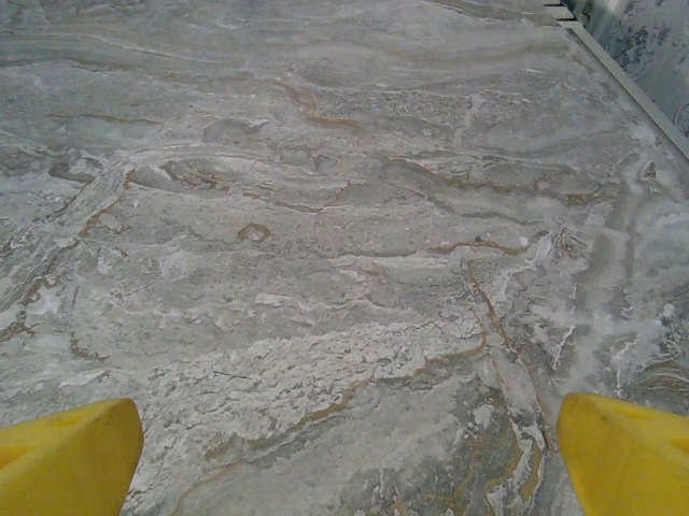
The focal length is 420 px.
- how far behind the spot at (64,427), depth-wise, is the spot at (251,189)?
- 13.3 cm.
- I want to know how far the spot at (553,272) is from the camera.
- 18.6 cm.
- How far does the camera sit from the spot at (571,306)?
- 17.5 cm.
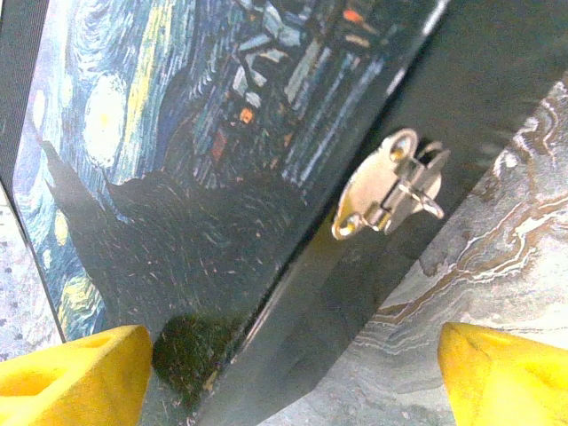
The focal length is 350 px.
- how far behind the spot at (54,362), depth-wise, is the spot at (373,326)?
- 7.2 cm.
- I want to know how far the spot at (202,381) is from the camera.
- 8.0 cm.
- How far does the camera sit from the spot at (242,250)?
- 7.1 cm.
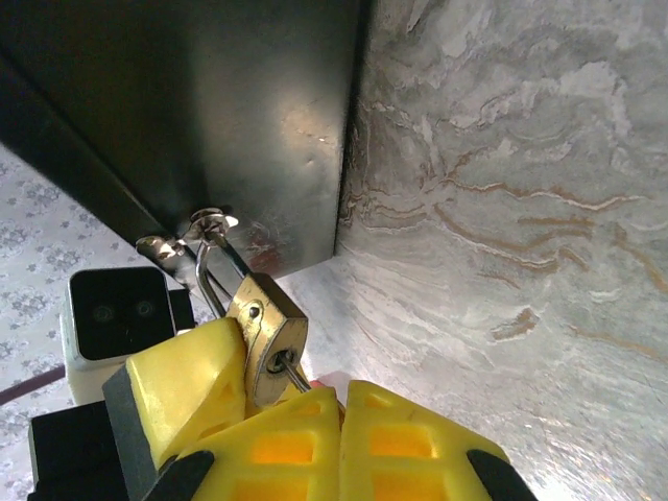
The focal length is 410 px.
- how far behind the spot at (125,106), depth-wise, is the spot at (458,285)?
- 5.7 cm.
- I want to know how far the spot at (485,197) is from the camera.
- 12.4 cm.
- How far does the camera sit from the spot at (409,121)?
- 14.9 cm.
